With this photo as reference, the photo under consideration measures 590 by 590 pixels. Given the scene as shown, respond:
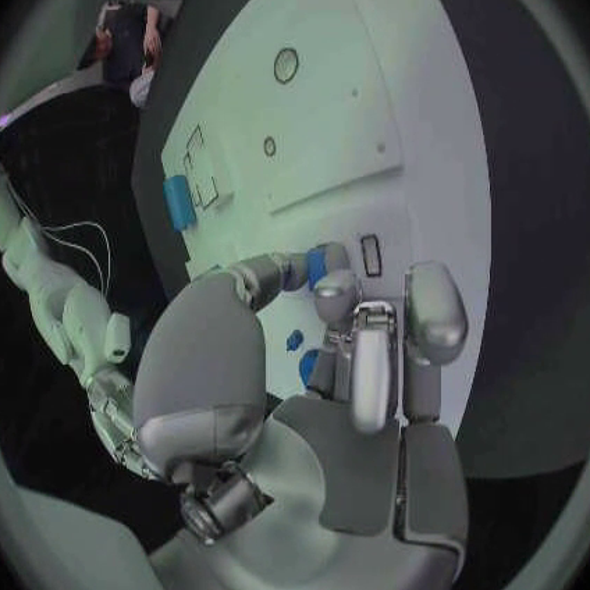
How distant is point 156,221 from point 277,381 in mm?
431

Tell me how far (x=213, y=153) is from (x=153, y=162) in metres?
0.28

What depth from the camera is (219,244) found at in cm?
23.0

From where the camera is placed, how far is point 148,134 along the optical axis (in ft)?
0.91

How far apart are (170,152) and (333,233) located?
0.29 m

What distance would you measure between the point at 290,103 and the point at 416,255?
0.12 metres

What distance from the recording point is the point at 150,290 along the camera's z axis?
0.62 metres

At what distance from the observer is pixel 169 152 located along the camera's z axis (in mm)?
236

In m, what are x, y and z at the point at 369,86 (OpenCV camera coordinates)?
(0.042, -0.095, 0.078)

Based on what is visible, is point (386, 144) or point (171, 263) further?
point (171, 263)

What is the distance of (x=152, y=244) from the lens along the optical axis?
496mm

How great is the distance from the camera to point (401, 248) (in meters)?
0.11

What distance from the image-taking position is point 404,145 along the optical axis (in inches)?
3.31

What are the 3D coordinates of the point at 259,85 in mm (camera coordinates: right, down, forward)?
(-29, -133, 113)

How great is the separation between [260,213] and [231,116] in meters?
0.08

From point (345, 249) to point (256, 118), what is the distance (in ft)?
0.37

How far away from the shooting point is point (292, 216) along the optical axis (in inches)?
5.82

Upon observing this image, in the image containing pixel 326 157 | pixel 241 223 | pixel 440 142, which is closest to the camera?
pixel 440 142

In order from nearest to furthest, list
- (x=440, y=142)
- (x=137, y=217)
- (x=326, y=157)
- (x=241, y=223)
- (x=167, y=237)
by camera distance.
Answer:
(x=440, y=142) → (x=326, y=157) → (x=241, y=223) → (x=167, y=237) → (x=137, y=217)

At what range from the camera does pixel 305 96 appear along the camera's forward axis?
9.9 cm

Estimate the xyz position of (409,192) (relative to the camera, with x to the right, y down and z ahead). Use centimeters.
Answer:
(6.7, -4.8, 9.3)

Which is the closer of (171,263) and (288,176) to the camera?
(288,176)

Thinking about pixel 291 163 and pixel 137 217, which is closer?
pixel 291 163
